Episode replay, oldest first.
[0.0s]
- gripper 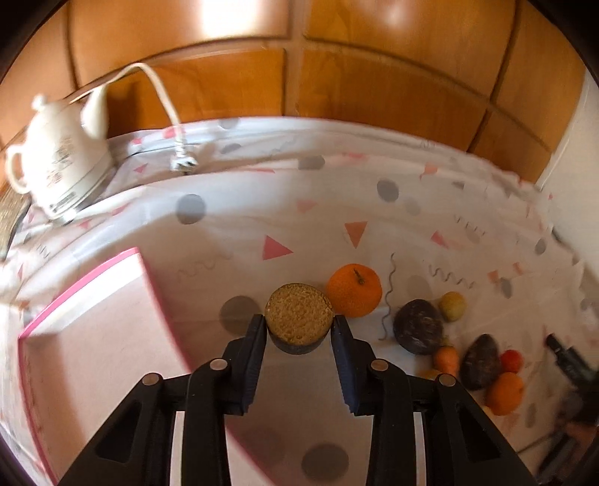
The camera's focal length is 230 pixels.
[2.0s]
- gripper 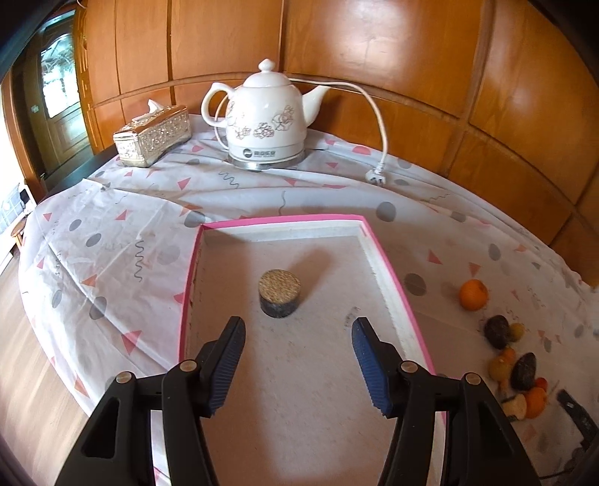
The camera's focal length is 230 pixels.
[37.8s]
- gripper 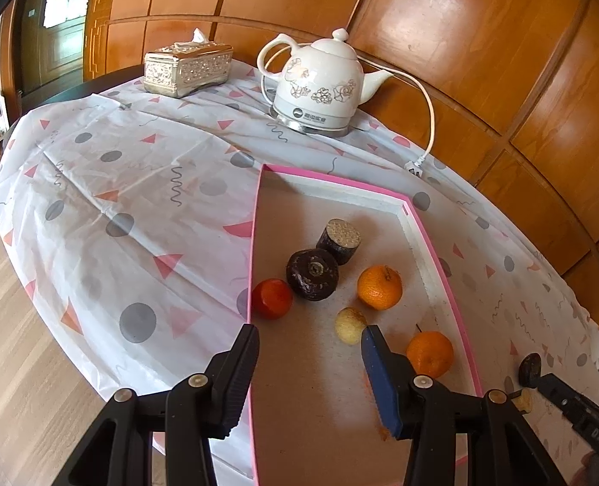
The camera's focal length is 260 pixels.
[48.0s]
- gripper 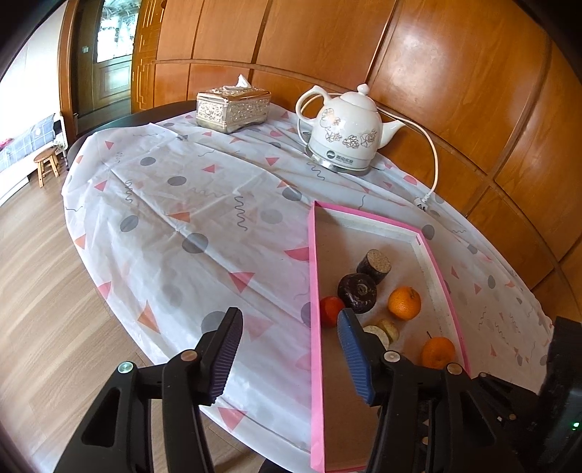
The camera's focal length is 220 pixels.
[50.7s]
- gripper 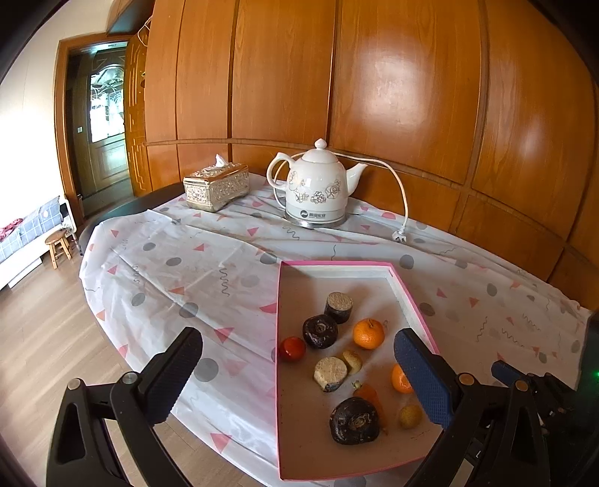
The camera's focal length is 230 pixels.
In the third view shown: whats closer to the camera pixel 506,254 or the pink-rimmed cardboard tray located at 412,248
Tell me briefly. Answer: The pink-rimmed cardboard tray located at 412,248, I think.
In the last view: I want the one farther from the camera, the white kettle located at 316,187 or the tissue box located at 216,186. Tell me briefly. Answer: The tissue box is more distant.
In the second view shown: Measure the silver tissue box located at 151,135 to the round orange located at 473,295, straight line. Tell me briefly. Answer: The distance is about 61.9 centimeters.
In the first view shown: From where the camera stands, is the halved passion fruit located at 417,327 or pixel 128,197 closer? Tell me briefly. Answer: The halved passion fruit located at 417,327, by the look of it.
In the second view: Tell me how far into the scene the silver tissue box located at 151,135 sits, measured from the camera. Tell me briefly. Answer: Estimated at 36.3 centimeters.
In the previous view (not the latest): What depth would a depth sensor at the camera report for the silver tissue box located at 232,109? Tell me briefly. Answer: Somewhere near 41.3 centimeters.
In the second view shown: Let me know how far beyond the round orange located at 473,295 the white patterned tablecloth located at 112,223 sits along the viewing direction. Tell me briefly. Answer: Estimated 6.9 centimeters.
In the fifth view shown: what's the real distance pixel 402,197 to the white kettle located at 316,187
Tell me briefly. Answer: Straight line: 23.6 centimeters.
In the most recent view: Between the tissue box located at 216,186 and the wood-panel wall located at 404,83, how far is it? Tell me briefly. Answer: Just about 54.0 centimeters.
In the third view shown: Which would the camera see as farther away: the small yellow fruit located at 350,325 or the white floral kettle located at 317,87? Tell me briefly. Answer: I'd go with the white floral kettle.
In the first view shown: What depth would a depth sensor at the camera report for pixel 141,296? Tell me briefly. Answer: Its depth is about 15.2 centimeters.
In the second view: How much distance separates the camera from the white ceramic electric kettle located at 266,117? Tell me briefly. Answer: Depth: 30.8 centimeters.
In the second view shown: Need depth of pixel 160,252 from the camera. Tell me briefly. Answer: Around 24.3 centimeters.
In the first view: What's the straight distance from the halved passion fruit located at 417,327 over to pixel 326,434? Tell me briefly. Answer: Roughly 9.7 centimeters in a straight line.
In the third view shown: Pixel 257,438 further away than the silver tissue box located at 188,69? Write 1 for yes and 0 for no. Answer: 0
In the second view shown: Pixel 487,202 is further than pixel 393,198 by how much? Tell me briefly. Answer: Approximately 5.5 centimeters.
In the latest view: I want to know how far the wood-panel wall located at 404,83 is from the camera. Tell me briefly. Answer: 37.5 centimeters, roughly.
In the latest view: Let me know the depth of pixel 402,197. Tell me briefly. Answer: 53.1 centimeters or so.
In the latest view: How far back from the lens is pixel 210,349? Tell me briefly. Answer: I'd estimate 24.7 centimeters.
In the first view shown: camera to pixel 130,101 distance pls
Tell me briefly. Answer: It's roughly 22.9 centimeters from the lens.
